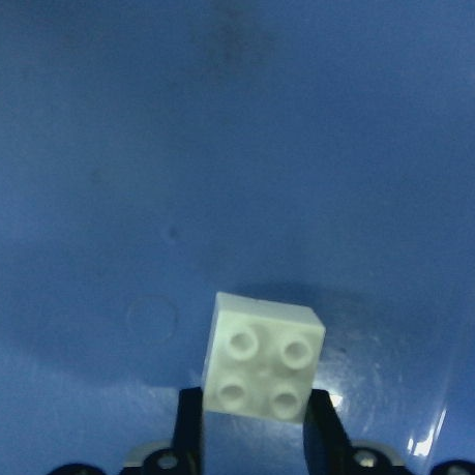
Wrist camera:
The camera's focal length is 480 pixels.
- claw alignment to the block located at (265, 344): 0 centimeters right / 3 centimeters up
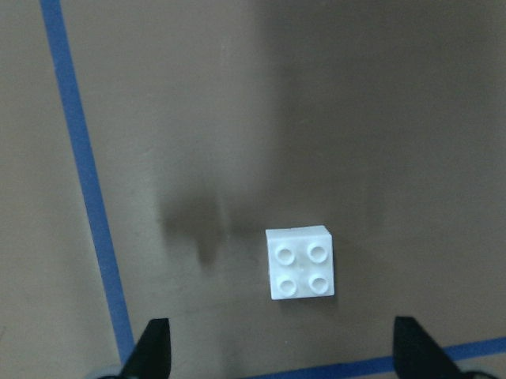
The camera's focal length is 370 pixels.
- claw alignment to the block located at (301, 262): 1 centimeter right / 2 centimeters up
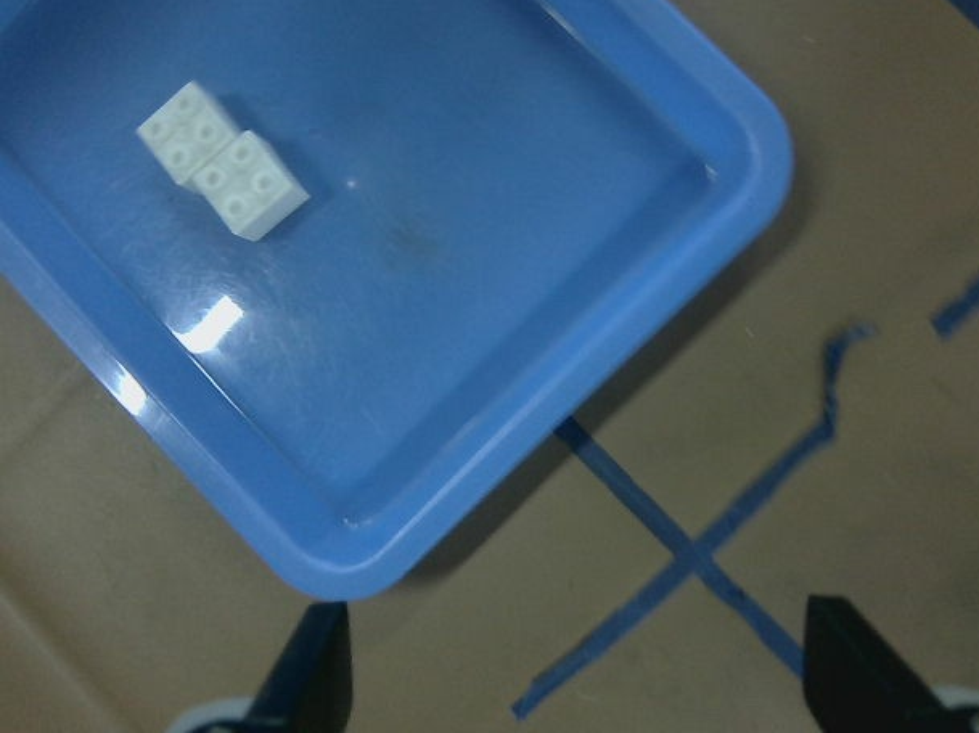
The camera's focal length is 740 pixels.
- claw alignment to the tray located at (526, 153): 1 centimeter left / 13 centimeters up
